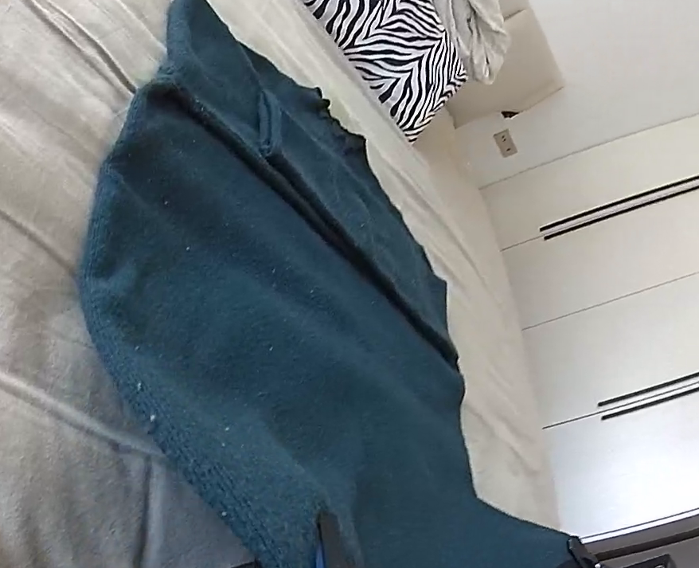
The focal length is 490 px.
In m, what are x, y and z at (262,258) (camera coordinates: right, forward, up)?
(-0.055, 0.310, 0.017)

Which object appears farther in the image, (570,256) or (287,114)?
(570,256)

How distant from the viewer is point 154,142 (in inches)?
9.89

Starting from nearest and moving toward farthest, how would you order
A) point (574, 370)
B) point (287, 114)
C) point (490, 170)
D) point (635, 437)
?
point (287, 114)
point (635, 437)
point (574, 370)
point (490, 170)

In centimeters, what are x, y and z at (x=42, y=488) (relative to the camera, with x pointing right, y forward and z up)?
(-10.2, 12.7, -6.4)

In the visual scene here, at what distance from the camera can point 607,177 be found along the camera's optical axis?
2373 mm

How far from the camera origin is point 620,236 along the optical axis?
2.163 meters

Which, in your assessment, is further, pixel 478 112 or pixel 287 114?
pixel 478 112

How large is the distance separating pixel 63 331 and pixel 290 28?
0.595 m

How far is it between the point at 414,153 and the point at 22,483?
3.210 feet

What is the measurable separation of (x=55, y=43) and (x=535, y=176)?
2766 mm

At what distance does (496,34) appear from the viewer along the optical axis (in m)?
1.137

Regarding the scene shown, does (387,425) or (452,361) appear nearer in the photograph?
(387,425)

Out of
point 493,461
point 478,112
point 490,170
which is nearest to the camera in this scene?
point 493,461

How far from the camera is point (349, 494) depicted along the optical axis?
28.8 centimetres

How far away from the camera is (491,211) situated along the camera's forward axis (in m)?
2.697

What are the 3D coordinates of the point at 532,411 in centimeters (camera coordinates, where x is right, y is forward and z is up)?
(46.4, 113.1, -29.7)

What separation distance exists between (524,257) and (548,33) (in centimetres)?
118.6

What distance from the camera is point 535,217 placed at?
2.508 meters

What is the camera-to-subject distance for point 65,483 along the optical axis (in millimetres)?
136

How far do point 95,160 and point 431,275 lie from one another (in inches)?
19.86

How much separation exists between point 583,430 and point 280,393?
75.59 inches

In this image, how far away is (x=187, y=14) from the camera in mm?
331
